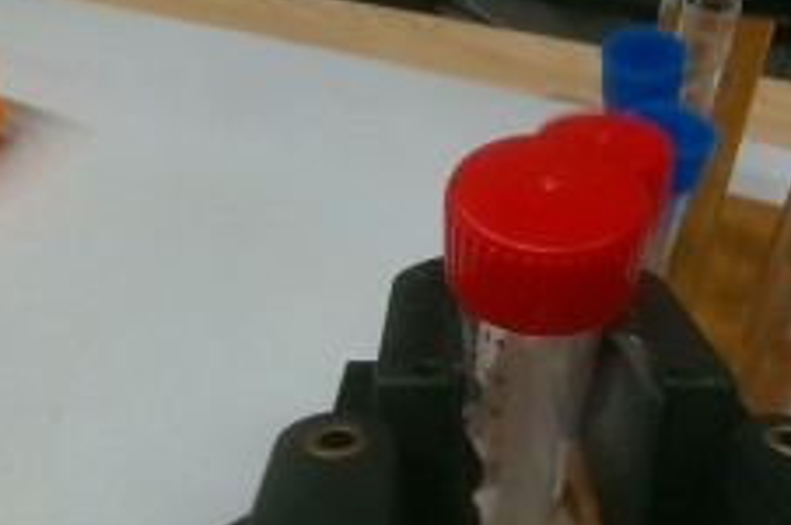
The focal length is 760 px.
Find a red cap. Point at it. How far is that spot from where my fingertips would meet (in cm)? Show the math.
Where the fingertips would meet: at (506, 327), depth ≈ 11.2 cm
Red cap: at (547, 211), depth ≈ 7.9 cm
Ahead = object depth - fingertip depth = 7.9 - 11.2 = -3.3 cm
Right of the fingertips ≈ 0.2 cm
Down from the fingertips ≈ -1.4 cm
Straight-line distance = sqrt(ahead^2 + right^2 + down^2) = sqrt((-3.3)^2 + 0.2^2 + (-1.4)^2) = 3.6 cm
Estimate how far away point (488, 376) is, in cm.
8.7
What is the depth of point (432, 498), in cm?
7.8
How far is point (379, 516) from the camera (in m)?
0.061
